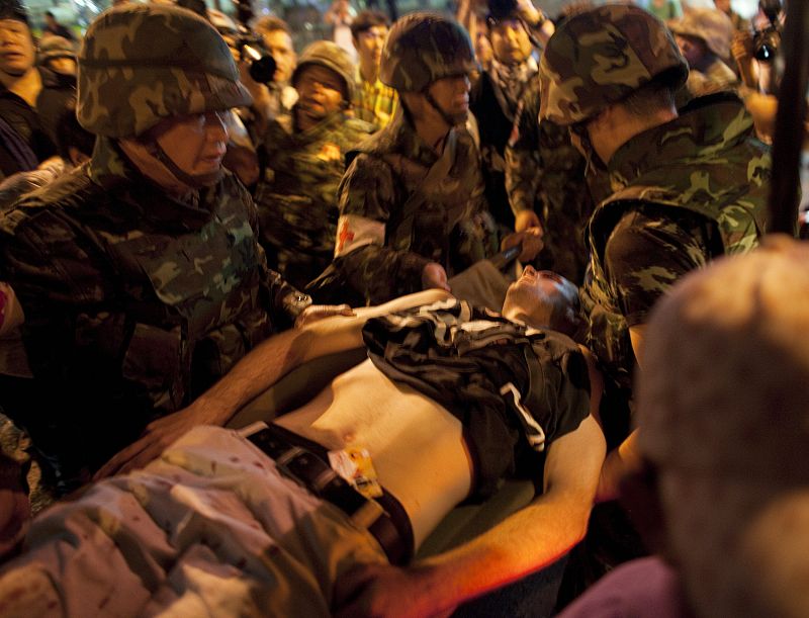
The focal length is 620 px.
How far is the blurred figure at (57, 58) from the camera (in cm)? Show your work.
Opposite edges: (57, 35), (57, 73)
Actual size ≈ 24.8 cm
Size in pixels = 73 − 35 = 38 px
Depth = focal length × actual size / size in pixels = 620 × 24.8 / 38 = 404.6 cm
